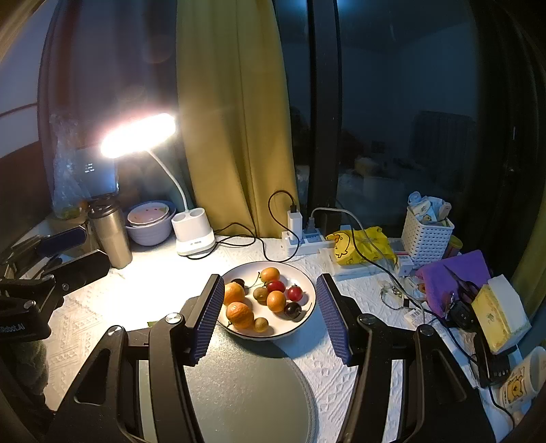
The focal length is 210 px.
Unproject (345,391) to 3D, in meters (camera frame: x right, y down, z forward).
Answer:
(0.098, 0.221, 0.197)

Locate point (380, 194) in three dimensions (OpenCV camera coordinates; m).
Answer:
(0.317, -0.082, 0.544)

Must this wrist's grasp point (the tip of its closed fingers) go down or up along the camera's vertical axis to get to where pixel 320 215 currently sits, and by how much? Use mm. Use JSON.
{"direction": "up", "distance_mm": 52}

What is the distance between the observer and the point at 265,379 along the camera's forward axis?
0.730ft

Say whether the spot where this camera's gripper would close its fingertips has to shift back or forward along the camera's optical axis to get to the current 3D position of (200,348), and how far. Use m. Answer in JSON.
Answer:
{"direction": "back", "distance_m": 0.059}

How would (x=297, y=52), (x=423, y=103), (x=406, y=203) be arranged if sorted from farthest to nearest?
(x=406, y=203) → (x=423, y=103) → (x=297, y=52)

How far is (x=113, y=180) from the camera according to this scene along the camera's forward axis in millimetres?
468

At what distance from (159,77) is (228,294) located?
0.504m

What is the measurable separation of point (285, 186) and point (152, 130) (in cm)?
29.6

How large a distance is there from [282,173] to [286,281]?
8.64 inches

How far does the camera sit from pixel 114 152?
29.4 centimetres

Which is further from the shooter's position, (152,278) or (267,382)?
(152,278)

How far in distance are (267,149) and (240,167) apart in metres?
0.072

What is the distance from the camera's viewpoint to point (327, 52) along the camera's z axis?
35.0cm

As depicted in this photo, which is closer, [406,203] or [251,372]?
[251,372]

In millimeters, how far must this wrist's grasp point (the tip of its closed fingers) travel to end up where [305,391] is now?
200

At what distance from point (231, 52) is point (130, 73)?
0.304 metres

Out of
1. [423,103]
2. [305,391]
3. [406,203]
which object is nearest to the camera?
[305,391]

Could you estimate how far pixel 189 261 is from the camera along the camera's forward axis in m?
0.454

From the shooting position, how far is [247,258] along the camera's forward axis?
47.3 centimetres

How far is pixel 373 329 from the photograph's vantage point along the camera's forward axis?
0.215ft

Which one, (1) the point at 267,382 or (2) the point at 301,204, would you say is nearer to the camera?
(1) the point at 267,382

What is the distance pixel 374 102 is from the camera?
413 millimetres

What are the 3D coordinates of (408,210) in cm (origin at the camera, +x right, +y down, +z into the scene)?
(31.6, -2.8, 40.8)

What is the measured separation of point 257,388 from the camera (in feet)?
0.689

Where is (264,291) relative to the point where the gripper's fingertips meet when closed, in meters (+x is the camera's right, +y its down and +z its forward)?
(-0.012, 0.078, 0.211)

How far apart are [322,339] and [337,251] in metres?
0.188
